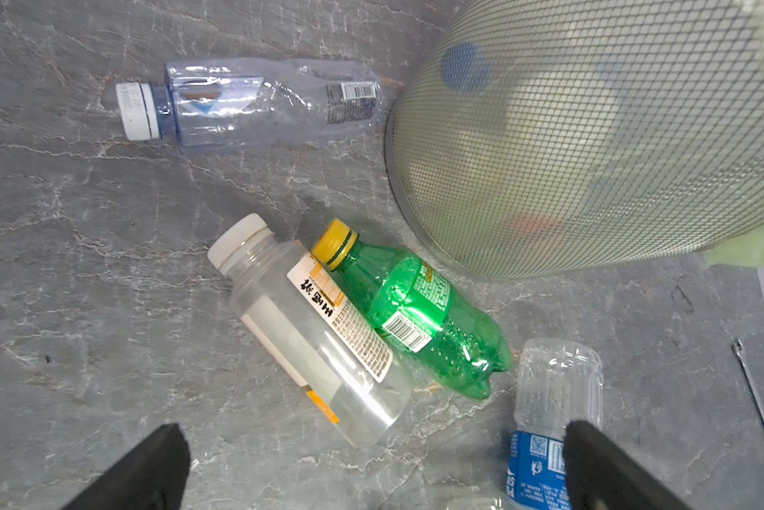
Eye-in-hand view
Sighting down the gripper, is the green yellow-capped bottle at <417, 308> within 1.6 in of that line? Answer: no
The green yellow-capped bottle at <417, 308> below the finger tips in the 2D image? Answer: no
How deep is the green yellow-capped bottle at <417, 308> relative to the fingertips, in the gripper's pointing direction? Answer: ~14.3 cm
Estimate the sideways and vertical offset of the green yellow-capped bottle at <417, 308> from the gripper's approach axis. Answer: right by 3.6 cm; down by 6.9 cm
